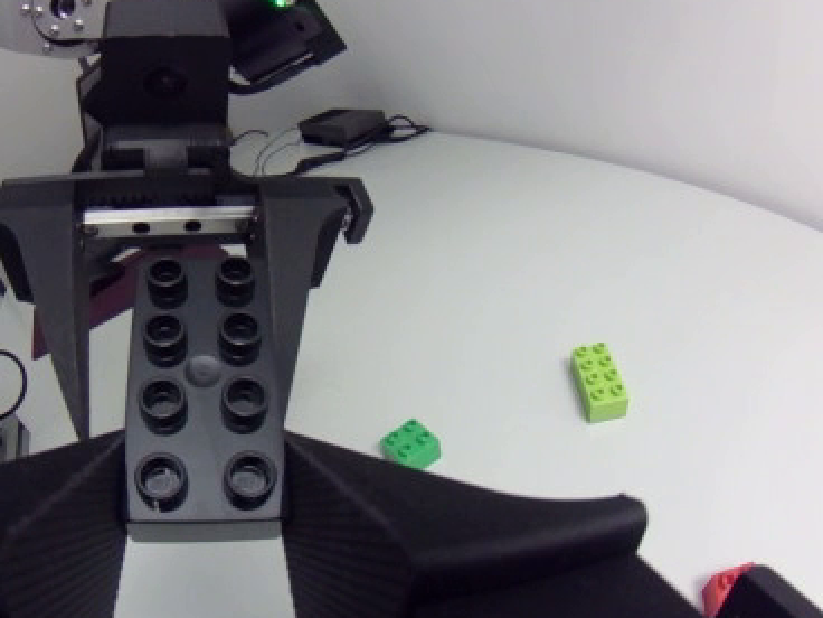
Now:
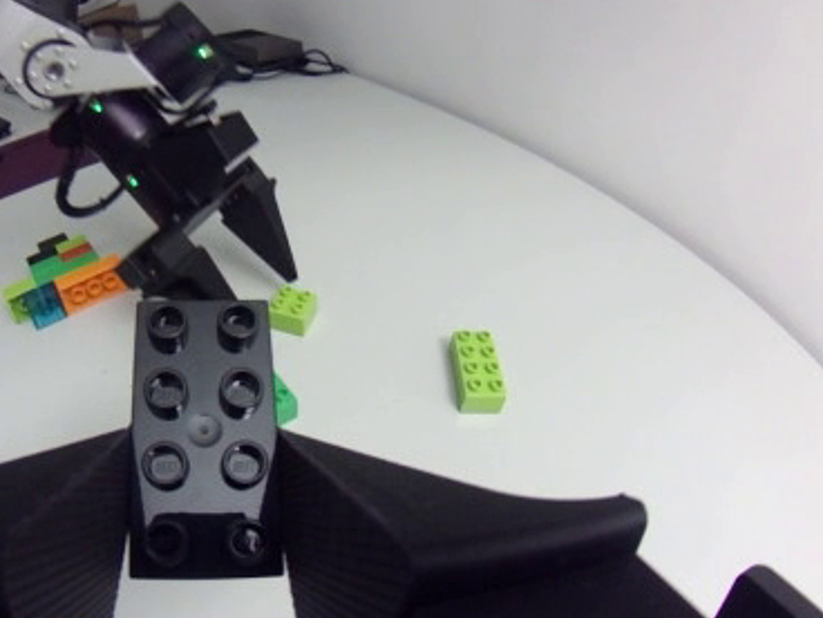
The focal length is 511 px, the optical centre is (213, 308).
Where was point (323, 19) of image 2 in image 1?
[400, 85]
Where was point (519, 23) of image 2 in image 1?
[570, 39]
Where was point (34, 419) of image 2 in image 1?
hidden
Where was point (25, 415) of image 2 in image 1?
hidden
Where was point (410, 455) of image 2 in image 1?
[548, 471]
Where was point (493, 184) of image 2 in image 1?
[585, 204]
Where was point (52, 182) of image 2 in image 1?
hidden
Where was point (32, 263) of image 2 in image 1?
hidden
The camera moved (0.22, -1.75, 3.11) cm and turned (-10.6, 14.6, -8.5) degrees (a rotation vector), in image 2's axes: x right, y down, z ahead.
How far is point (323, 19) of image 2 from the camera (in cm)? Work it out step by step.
In image 1: (400, 85)
Lens distortion: too large to triangulate
Estimated depth ≈ 92.6 cm
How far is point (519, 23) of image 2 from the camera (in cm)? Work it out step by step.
In image 1: (570, 39)
Lens distortion: too large to triangulate
Estimated depth ≈ 52.6 cm
